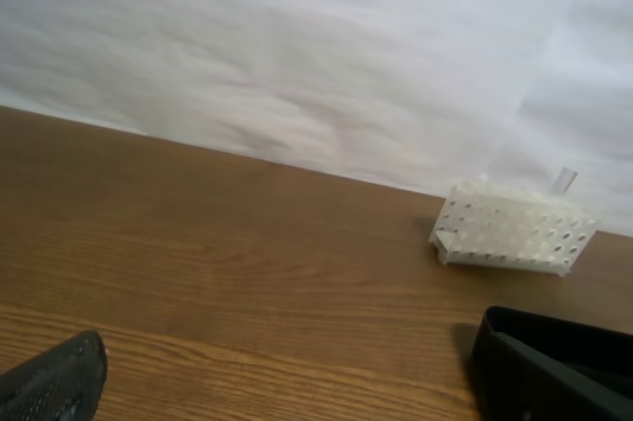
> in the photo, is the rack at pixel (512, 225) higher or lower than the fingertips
higher
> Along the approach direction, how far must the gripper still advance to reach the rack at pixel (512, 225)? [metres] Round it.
0.34 metres
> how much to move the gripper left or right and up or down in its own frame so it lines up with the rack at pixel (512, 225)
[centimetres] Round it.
right: 24 centimetres, down: 14 centimetres
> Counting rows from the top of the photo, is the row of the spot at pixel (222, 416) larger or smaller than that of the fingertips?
larger
